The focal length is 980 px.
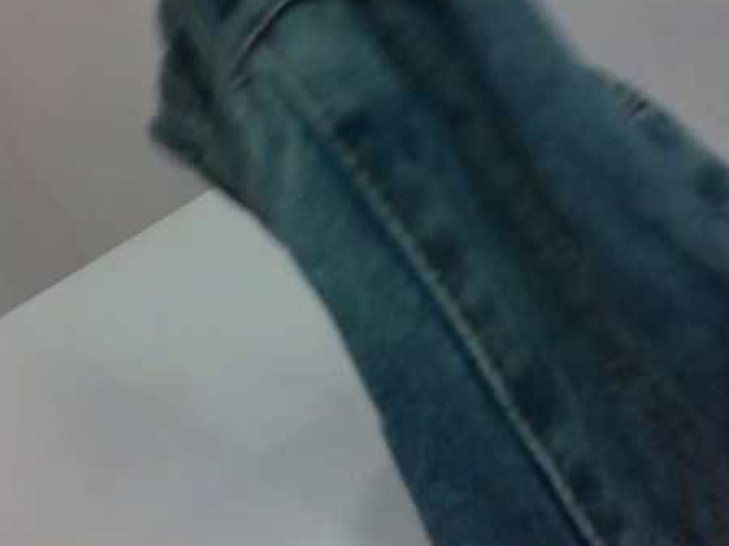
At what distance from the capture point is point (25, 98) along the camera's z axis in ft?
2.887

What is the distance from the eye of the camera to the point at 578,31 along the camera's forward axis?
444 millimetres

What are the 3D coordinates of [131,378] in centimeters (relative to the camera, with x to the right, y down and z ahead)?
(-12.7, 5.8, 54.2)

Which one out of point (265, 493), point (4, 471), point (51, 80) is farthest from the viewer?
point (51, 80)

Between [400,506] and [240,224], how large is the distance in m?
0.344

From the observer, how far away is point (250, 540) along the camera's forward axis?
1.275 feet

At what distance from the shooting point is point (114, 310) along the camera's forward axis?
0.629 m

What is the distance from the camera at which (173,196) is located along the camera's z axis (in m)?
0.830

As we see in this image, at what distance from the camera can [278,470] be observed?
1.385ft

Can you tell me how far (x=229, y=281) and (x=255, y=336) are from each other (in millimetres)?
82

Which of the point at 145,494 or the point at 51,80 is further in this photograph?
the point at 51,80

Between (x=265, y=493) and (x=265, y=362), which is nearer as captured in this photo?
(x=265, y=493)

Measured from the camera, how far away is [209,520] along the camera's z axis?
409mm

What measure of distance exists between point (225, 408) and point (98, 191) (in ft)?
1.582

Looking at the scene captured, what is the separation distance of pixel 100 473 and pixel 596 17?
0.308 metres

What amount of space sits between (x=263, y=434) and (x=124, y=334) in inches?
6.95

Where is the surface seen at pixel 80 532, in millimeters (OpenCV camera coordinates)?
(-122, 112, 432)

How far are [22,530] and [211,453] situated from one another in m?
0.090

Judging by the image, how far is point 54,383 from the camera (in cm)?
56.6

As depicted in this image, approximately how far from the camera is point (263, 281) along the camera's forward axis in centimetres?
59.0

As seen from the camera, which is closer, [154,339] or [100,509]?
[100,509]

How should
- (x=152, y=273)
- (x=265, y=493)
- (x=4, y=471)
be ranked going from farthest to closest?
(x=152, y=273) > (x=4, y=471) > (x=265, y=493)

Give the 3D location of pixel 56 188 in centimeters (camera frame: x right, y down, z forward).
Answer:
(-29.6, -8.2, 95.0)
